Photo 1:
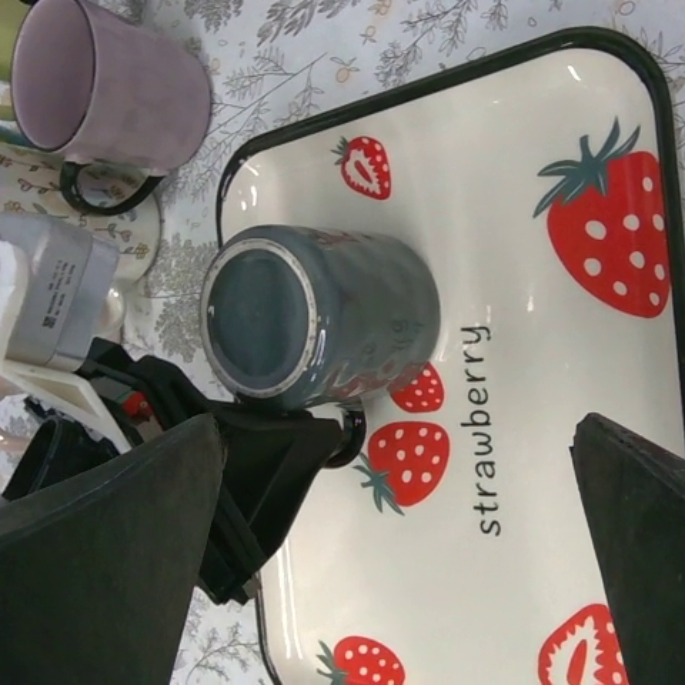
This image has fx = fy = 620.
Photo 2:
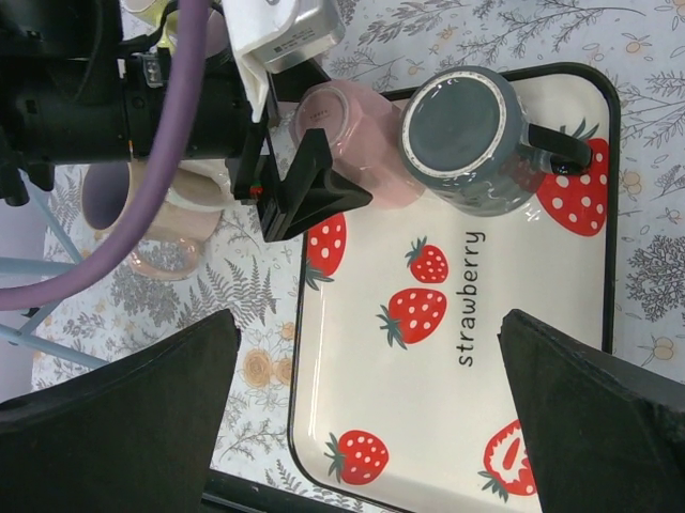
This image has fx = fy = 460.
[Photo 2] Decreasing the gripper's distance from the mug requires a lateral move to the right.
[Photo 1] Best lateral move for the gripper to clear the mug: right.
